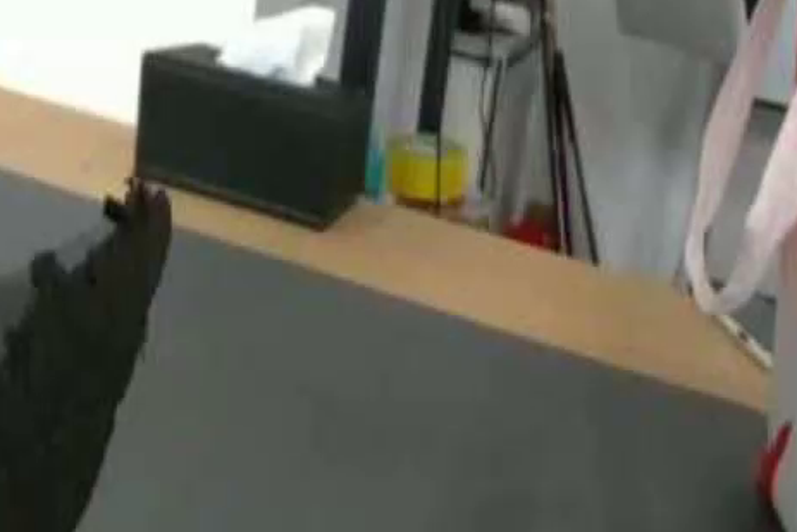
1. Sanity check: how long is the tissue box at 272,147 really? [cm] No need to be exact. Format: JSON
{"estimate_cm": 22}
